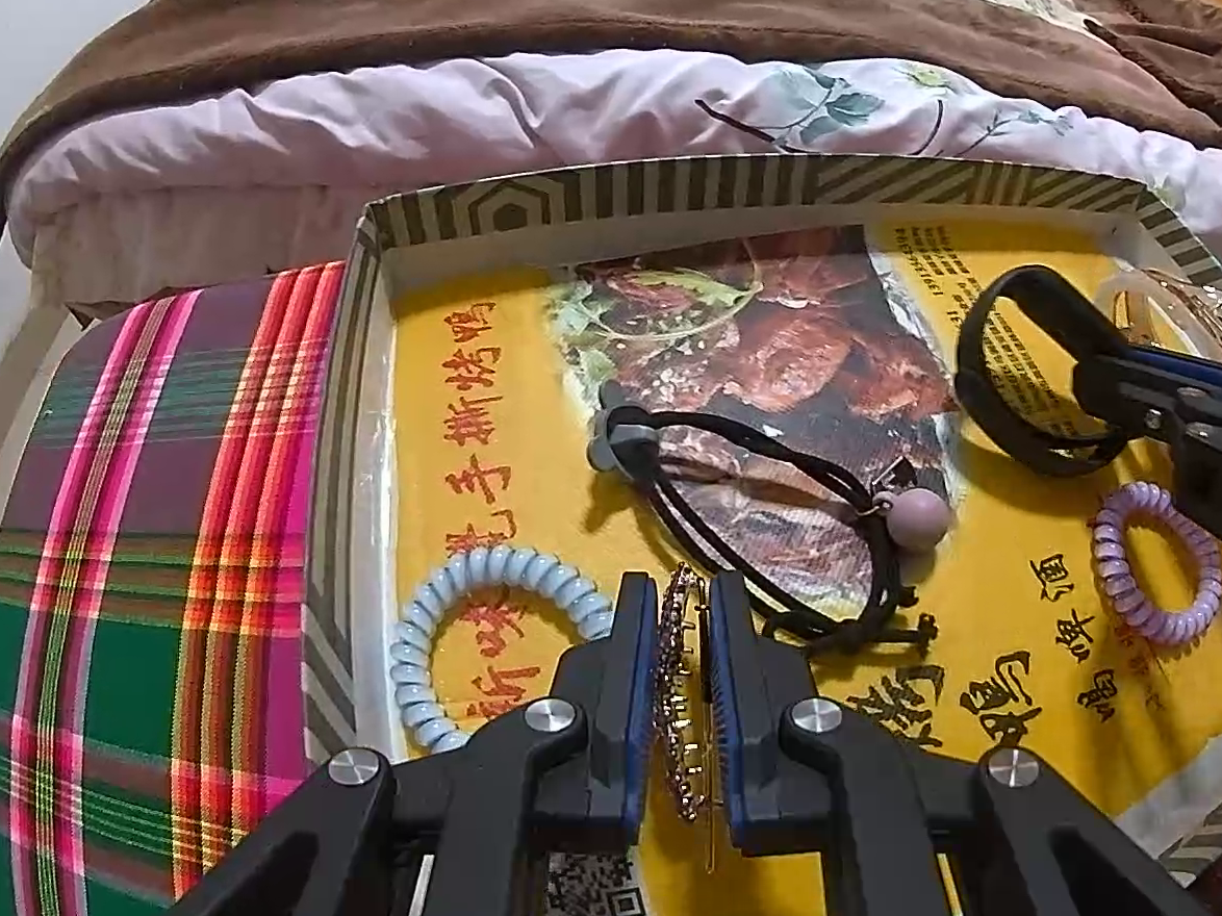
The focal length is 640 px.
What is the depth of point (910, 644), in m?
0.138
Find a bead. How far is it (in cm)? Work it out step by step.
Location: (916, 519)
Edges: (919, 487), (919, 552)
Size in pixels = 552 - 487 = 65 px
True size ≈ 1.6 cm
Distance from the camera = focal length * true size / size in pixels = 640 * 1.6 / 65 = 15.8 cm
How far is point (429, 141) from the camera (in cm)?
39.3
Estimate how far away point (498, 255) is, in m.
0.197
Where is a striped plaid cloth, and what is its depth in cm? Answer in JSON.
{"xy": [153, 585], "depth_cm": 12.9}
